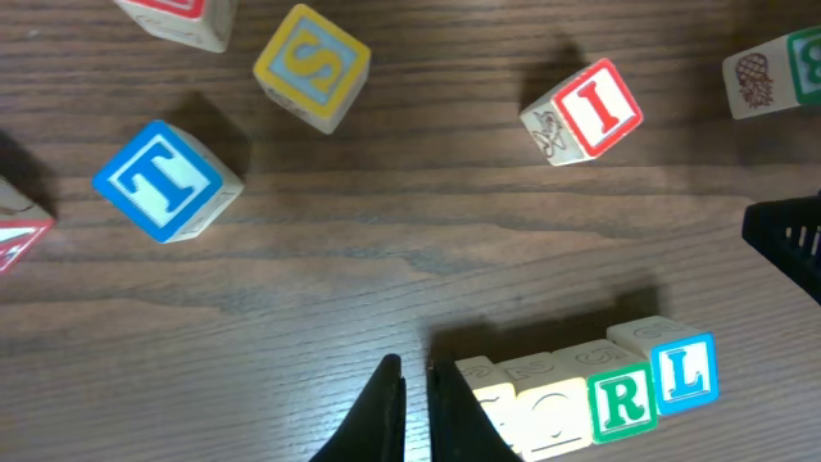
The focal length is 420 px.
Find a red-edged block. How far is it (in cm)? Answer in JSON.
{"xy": [597, 107], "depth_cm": 16.1}
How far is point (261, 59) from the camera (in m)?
0.140
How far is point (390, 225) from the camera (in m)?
0.180
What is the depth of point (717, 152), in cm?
20.6
